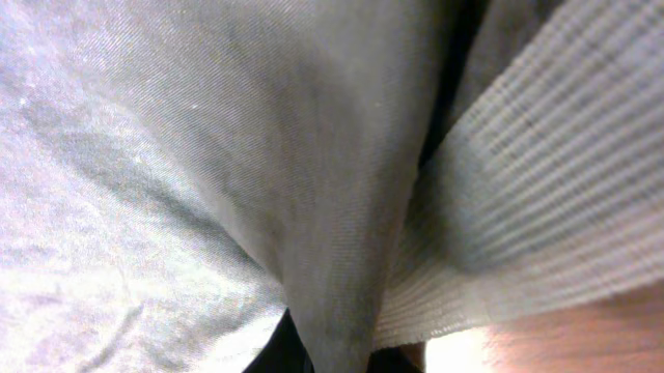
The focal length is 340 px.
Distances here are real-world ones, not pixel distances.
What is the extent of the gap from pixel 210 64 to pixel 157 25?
0.069 ft

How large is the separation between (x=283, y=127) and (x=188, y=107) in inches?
1.34

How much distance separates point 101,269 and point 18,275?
0.042 metres

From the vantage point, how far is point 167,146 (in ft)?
0.385

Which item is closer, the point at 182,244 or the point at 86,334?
the point at 182,244

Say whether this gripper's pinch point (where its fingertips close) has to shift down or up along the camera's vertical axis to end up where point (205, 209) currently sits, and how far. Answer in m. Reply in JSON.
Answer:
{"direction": "up", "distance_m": 0.026}

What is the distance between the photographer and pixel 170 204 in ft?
0.402

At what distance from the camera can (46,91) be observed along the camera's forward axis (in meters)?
0.122

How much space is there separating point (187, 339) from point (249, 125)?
9.1cm

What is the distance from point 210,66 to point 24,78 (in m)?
0.074

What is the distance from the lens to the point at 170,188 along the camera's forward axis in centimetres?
12.1

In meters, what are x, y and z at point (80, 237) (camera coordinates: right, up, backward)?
(-0.099, -0.021, -0.133)

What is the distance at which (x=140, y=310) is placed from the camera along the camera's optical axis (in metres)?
0.136

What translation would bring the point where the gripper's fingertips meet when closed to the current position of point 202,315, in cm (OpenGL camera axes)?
(-4.9, -1.6, -3.6)

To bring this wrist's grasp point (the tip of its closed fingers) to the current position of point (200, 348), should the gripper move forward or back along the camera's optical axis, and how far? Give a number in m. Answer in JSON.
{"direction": "forward", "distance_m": 0.039}

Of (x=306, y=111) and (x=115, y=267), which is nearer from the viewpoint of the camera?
(x=306, y=111)

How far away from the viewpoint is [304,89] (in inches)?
3.89

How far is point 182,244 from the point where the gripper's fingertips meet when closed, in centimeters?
6.3

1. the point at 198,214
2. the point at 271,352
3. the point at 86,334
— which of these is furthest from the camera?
the point at 86,334

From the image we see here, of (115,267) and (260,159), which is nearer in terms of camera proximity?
(260,159)

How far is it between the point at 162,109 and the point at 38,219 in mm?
75

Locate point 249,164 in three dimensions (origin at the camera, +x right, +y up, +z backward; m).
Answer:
(-0.026, 0.007, -0.111)

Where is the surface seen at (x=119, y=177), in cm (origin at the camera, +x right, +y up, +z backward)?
(-7.8, 0.3, -12.5)

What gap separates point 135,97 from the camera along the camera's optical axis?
115mm

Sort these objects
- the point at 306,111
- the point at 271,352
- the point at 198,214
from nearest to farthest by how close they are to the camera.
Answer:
1. the point at 271,352
2. the point at 306,111
3. the point at 198,214

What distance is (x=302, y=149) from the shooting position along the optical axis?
101 mm

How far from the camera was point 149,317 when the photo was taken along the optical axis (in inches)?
5.36
